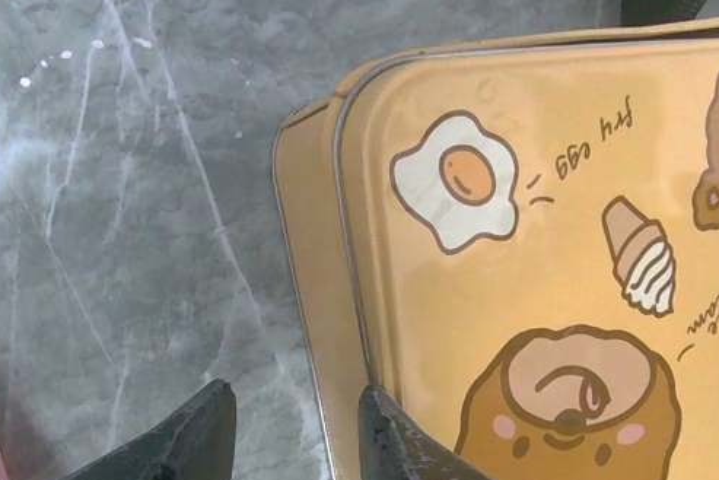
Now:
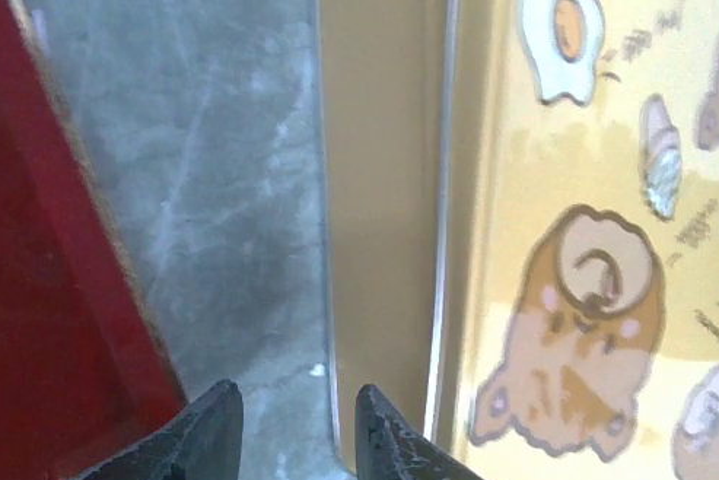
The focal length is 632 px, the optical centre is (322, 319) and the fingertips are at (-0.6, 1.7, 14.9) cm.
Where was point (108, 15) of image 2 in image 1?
[26, 325]
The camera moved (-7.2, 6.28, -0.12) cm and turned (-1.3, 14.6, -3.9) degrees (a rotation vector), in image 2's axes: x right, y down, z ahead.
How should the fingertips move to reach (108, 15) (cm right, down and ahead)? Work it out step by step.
In image 1: (26, 325)
Lens distortion: small
Without the rotation = (26, 325) rotated by (1.3, -14.6, 3.9) degrees = (-202, 280)
Parallax in x = -202 - 108 = -310 px
Pixels from centre = -202 - 322 = -524 px
Depth = (focal length * move right - pixels from centre * move ahead) / parallax = (632 * (-7.2) - (-524) * (-0.12)) / (-310) = (-4550.4 - 62.88) / (-310) = -4613.28 / (-310) = 14.9 cm
Right of the camera = (x - centre x) * depth / focal length = (108 - 322) * 14.9 / 632 = -5.0 cm
Down from the camera = (y - centre y) * depth / focal length = (15 - 319) * 14.9 / 632 = -7.2 cm
From the fingertips = (right, down, depth) - fingertips = (-5.0, -7.2, 14.9) - (-0.6, 1.7, 14.9) = (-4.4, -8.9, 0.0) cm
Between the fingers? no
